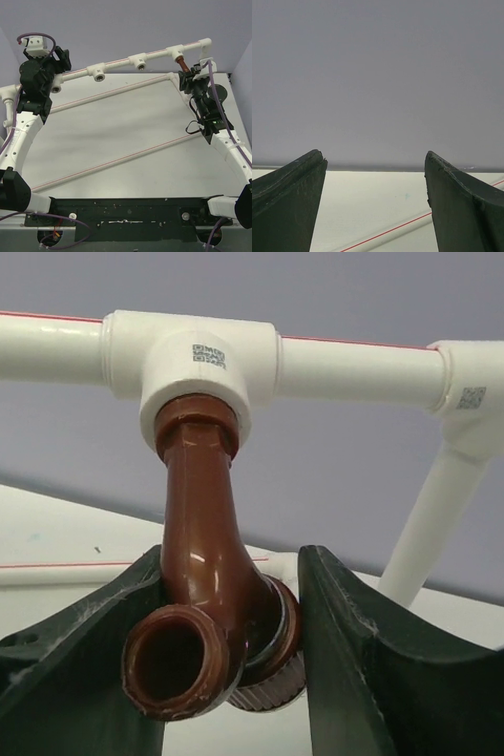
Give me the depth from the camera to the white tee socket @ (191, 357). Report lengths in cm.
14.8 centimetres
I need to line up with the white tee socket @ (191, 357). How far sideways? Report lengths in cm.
1.6 centimetres to the left
